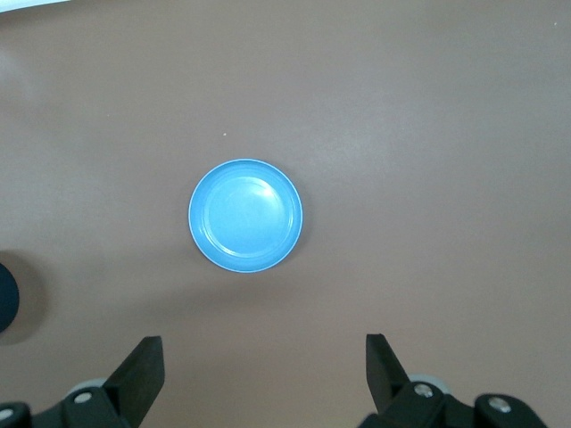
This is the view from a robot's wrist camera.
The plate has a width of 198 millimeters.
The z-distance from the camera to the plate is 612 millimeters.
